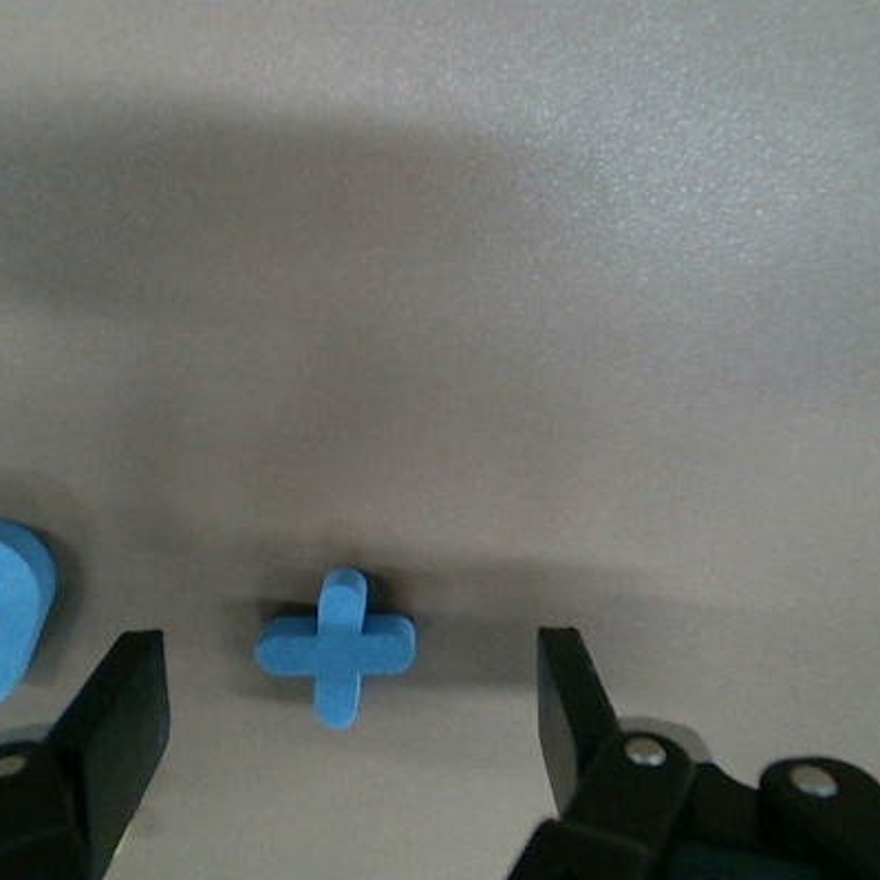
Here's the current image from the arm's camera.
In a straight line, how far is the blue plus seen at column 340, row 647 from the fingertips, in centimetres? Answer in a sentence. Measured from the fingertips, the blue plus seen at column 340, row 647 is 0.6 cm away.
